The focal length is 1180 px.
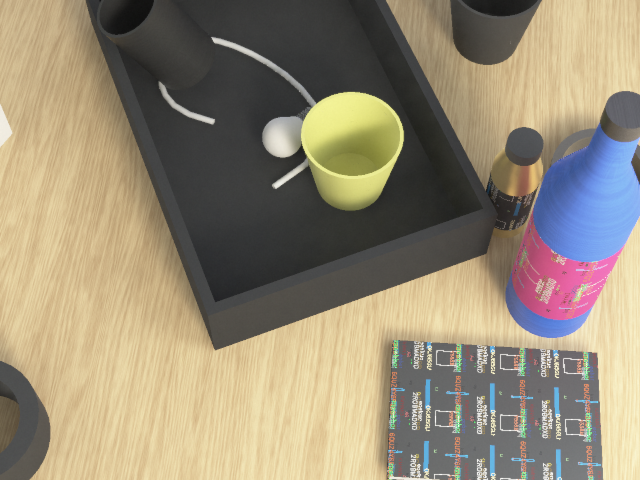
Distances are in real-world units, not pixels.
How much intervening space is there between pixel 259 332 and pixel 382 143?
207mm

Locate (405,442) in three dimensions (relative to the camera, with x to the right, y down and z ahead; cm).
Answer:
(7.0, 16.7, 97.2)

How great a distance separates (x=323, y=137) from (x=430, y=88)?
0.349ft

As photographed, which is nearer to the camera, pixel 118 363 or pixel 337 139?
pixel 118 363

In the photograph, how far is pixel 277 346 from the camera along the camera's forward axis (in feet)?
3.365

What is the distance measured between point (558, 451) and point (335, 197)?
0.294m

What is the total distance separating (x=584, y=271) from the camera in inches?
35.90

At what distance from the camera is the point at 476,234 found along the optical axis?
1.022 metres

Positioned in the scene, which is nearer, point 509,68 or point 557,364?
point 557,364

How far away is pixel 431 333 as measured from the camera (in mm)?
1032

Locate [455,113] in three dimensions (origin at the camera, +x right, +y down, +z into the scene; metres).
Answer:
(0.131, -0.122, 1.138)

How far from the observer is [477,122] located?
1.133 metres

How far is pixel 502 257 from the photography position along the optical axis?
106.7cm

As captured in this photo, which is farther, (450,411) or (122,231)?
(122,231)

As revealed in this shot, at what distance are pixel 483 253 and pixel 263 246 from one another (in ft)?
0.653

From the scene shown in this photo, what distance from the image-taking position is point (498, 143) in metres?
1.122

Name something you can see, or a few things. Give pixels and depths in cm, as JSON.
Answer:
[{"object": "bulb", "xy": [284, 134], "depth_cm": 108.0}]

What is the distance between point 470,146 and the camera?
1121 millimetres
